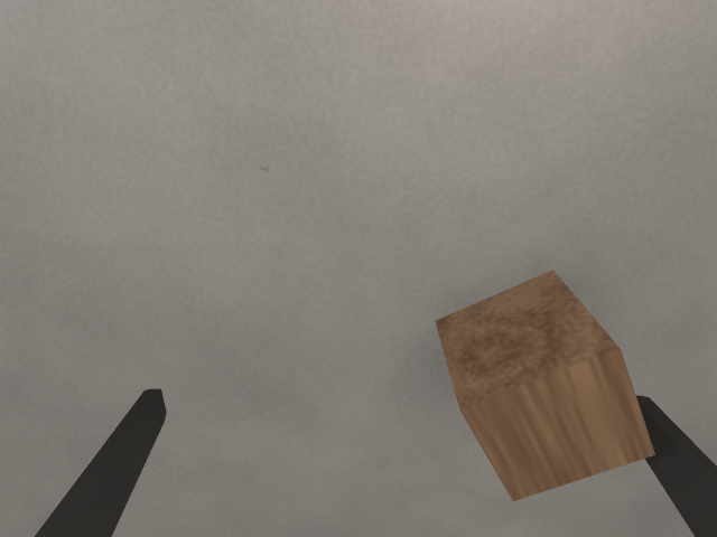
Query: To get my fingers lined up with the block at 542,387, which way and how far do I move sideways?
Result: Right 0.8 inches.
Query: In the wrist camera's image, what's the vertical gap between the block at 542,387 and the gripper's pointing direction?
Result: Up 0.7 inches.
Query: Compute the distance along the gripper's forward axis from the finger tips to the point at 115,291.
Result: ~0.3 inches.
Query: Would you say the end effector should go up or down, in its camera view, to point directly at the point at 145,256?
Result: Up.
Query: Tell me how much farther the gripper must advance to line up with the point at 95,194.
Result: ~0.3 inches.
